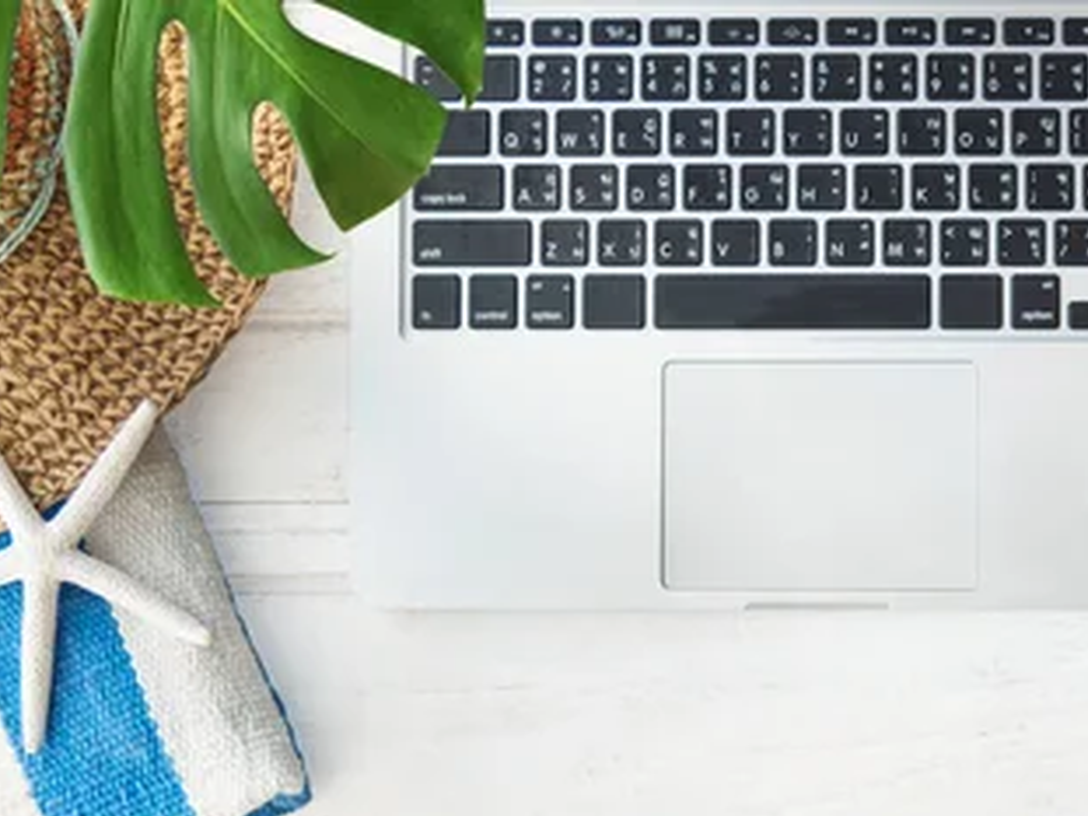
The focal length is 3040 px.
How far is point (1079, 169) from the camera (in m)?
0.997
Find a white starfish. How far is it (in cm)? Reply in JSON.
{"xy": [47, 555], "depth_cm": 96.0}
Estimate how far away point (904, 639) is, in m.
1.020
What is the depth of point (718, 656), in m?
1.021
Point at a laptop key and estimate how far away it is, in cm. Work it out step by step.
Pixel: (795, 302)
Edge pixels: (659, 302), (932, 302)
Span in the image = 932 - 659 = 273 px
True span ≈ 8.9 cm
Depth = focal length * true span / span in the image = 3040 * 8.9 / 273 = 99.1 cm
